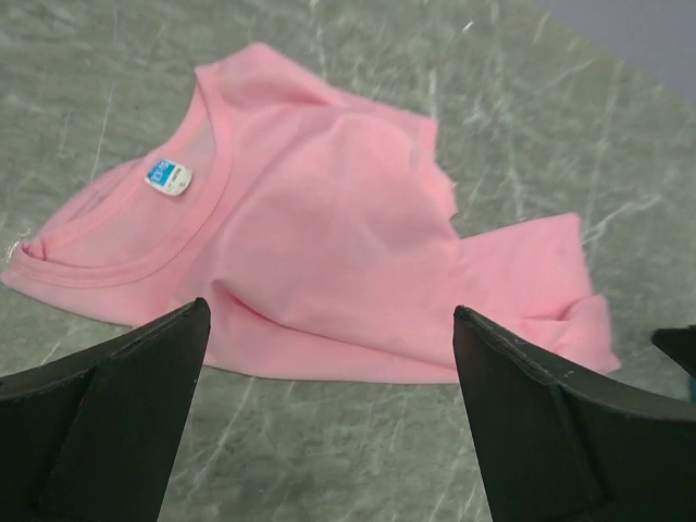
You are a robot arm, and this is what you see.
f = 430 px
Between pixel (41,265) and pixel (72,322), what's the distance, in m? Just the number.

0.042

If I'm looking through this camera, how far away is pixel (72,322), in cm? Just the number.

28.2

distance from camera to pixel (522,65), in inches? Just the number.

20.4

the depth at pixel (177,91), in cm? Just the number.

33.7

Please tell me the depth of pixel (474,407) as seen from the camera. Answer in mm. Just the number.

124

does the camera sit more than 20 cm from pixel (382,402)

yes

